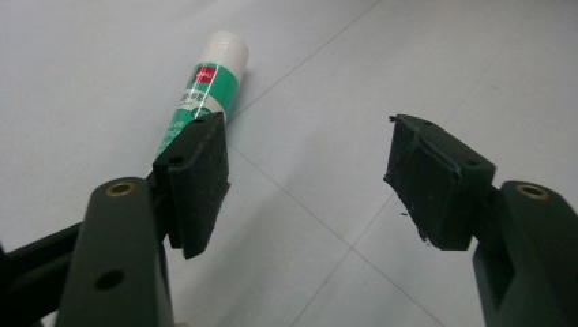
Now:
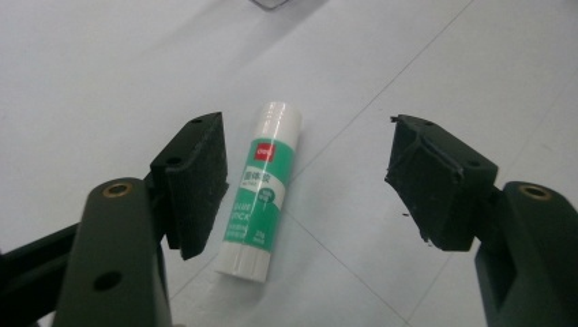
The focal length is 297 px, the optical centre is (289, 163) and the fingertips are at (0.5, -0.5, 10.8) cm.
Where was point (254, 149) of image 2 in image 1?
[194, 73]
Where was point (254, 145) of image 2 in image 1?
[195, 69]
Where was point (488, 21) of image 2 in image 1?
out of view
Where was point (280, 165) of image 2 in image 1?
[223, 91]
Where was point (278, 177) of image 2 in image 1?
[220, 102]
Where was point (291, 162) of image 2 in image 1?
[235, 92]
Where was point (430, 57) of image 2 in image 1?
[383, 9]
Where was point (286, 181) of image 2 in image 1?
[229, 109]
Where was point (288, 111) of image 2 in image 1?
[234, 41]
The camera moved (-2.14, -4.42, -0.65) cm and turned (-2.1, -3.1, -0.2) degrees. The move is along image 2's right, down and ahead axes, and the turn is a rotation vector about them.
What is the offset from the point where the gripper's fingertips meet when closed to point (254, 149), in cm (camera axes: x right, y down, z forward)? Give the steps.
In image 1: (194, 73)
Lens distortion: small
With the camera's turn undone = (194, 73) rotated by (2.1, 3.1, 0.2) degrees = (211, 62)
Parallax in y = 62 − 149 = -87 px
Pixels from centre = 62 − 163 = -101 px
Depth = (focal length × move down − pixels from centre × move ahead) / parallax = (297 × (-4.42) − (-101) × (-0.65)) / (-87) = (-1312.74 − 65.65) / (-87) = -1378.39 / (-87) = 15.8 cm
Right of the camera = (x − centre x) × depth / focal length = (254 − 289) × 15.8 / 297 = -1.9 cm
Down from the camera = (y − centre y) × depth / focal length = (149 − 163) × 15.8 / 297 = -0.7 cm
From the fingertips = (right, down, depth) − fingertips = (-1.9, -0.7, 15.8) − (0.5, -0.5, 10.8) = (-2.4, -0.2, 5.0) cm
Between the fingers? no
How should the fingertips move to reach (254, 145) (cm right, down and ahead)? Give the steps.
In image 1: (195, 69)
Lens distortion: small
With the camera's turn undone = (195, 69) rotated by (2.1, 3.1, 0.2) degrees = (212, 58)
Parallax in y = 58 − 145 = -87 px
Pixels from centre = 58 − 163 = -105 px
Depth = (focal length × move down − pixels from centre × move ahead) / parallax = (297 × (-4.42) − (-105) × (-0.65)) / (-87) = (-1312.74 − 68.25) / (-87) = -1380.99 / (-87) = 15.9 cm
Right of the camera = (x − centre x) × depth / focal length = (254 − 289) × 15.9 / 297 = -1.9 cm
Down from the camera = (y − centre y) × depth / focal length = (145 − 163) × 15.9 / 297 = -1.0 cm
From the fingertips = (right, down, depth) − fingertips = (-1.9, -1.0, 15.9) − (0.5, -0.5, 10.8) = (-2.4, -0.5, 5.1) cm
Between the fingers? no
